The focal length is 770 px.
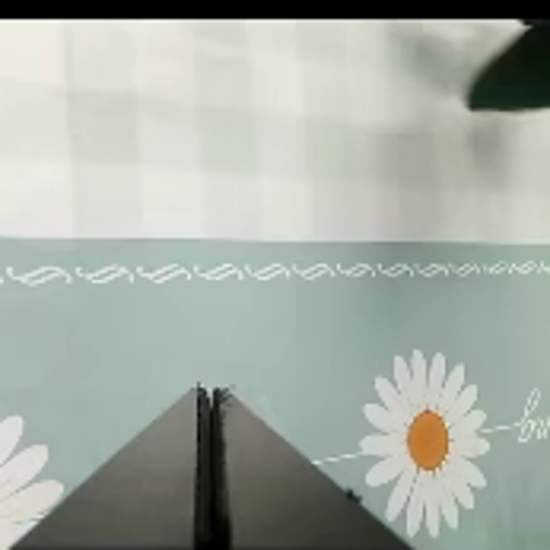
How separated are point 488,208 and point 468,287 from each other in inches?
2.41

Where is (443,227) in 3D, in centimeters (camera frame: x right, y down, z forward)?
(11.2, -3.2, 51.8)

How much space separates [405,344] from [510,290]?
0.112 meters

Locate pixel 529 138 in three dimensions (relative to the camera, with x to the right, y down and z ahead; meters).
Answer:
(0.187, -0.101, 0.582)

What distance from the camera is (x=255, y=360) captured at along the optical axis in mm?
418

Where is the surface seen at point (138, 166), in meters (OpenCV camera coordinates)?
(-0.070, -0.055, 0.387)

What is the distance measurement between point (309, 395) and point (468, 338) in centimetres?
14.1

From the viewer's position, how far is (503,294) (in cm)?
54.9

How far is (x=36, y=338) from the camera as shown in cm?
34.7

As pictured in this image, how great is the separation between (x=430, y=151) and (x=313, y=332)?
0.159 m

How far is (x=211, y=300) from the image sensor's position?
0.406 metres

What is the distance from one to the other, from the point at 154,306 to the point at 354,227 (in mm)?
146

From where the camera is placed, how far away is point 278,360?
42.7cm

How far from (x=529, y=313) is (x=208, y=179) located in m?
0.278

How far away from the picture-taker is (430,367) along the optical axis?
1.636ft

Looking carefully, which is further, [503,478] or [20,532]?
[503,478]

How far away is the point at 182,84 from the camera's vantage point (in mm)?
408

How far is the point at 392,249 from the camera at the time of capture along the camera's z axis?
0.489 metres

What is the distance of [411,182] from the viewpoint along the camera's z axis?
19.85 inches

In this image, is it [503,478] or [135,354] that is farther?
[503,478]

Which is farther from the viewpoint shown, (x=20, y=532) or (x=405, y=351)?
(x=405, y=351)
